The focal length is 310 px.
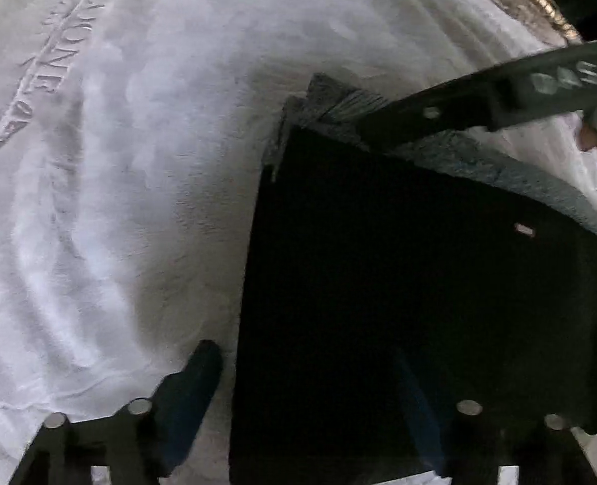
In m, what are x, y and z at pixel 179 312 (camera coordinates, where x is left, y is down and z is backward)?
(0.048, 0.028, -0.116)

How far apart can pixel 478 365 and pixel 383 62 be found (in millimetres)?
191

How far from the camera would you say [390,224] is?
132 mm

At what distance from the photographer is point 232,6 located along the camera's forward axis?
0.557 feet

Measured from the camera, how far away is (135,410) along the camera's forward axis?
0.07 metres

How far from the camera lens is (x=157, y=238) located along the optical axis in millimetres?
123

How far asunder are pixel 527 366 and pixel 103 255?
0.22 metres

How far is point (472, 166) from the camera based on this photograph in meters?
0.16

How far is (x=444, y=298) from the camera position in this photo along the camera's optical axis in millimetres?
126

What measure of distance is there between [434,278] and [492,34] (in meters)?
0.33

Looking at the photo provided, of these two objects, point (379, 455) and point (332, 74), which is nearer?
point (379, 455)

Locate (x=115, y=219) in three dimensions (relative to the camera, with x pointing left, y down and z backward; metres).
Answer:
(0.081, -0.011, -0.121)

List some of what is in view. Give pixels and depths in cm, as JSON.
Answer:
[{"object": "ribbed grey-blue waistband", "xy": [492, 166], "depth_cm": 16.8}, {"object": "dark pants", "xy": [428, 302], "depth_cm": 12.4}, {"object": "pale grey bedspread", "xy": [89, 201], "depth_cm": 12.1}]

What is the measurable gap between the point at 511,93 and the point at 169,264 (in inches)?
6.01

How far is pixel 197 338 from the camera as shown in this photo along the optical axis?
0.11 m

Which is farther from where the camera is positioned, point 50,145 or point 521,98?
point 50,145

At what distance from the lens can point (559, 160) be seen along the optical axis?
0.684 feet
